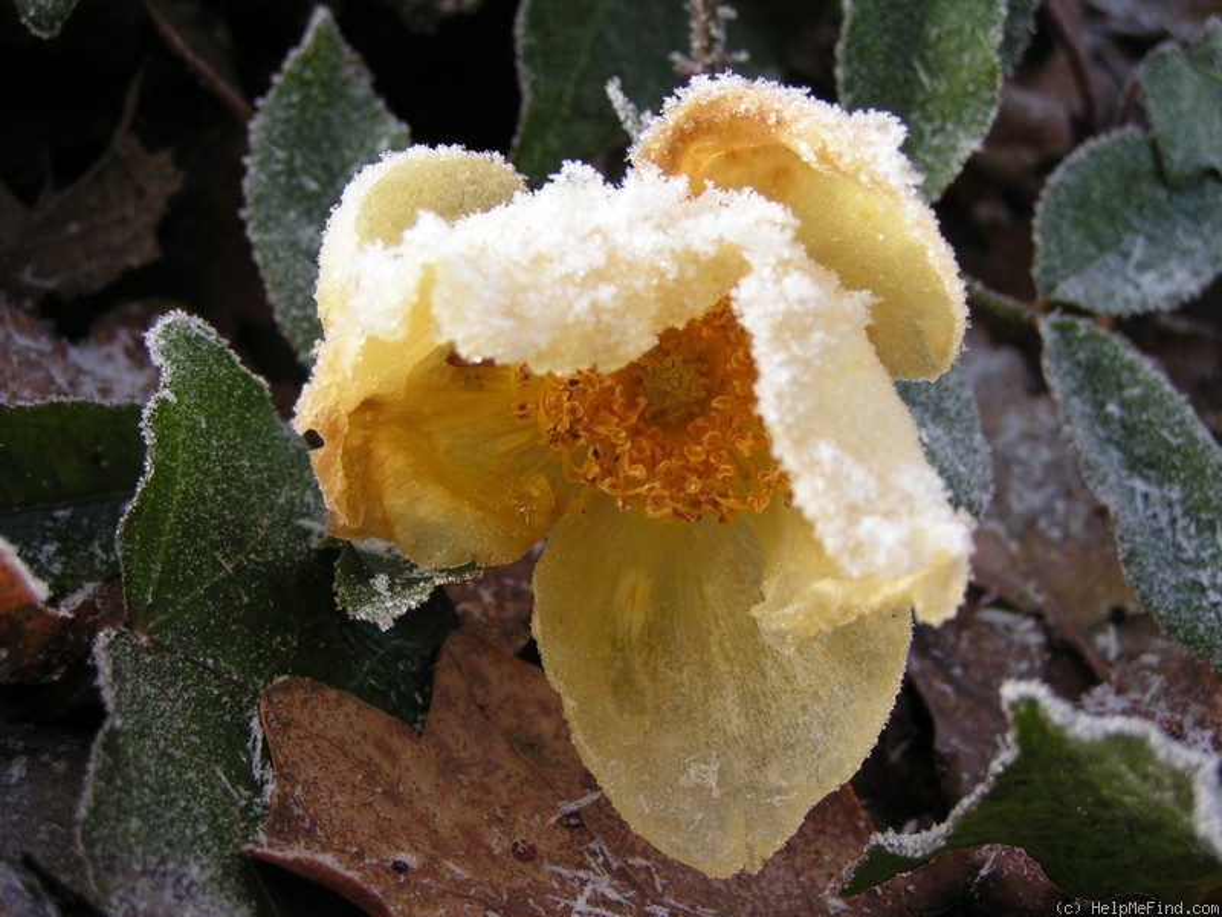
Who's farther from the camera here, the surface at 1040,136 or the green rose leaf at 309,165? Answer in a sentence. The surface at 1040,136 is the more distant one.
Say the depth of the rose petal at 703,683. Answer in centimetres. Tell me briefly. Close to 14.6 centimetres.
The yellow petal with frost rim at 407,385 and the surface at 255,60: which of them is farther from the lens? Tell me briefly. The surface at 255,60.
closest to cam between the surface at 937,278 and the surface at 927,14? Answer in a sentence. The surface at 937,278 is closest.
